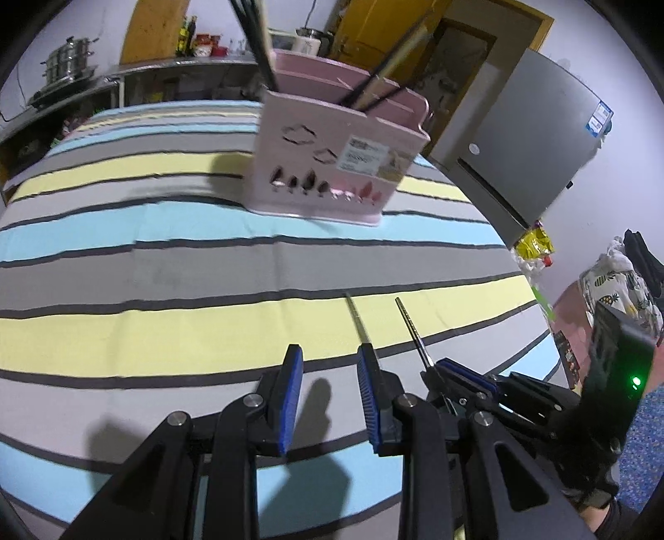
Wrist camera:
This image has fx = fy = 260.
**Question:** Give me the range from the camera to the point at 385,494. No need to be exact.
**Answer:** About 116 mm.

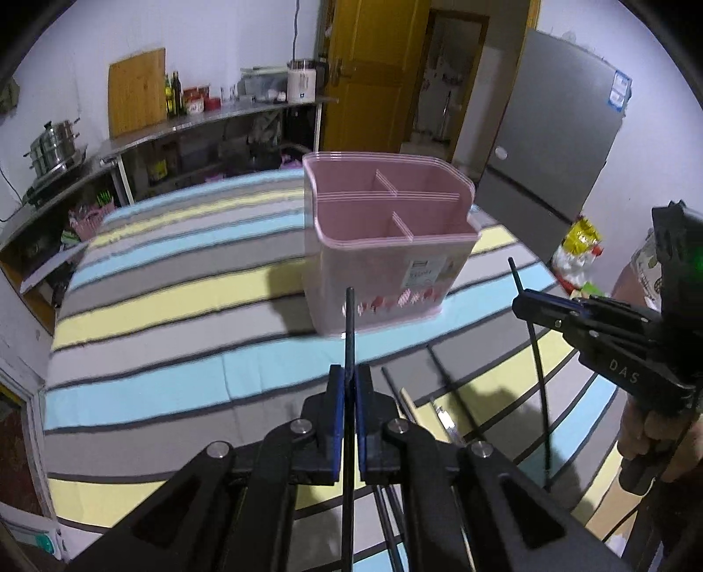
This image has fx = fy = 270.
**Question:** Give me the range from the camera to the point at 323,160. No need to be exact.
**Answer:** About 215 mm.

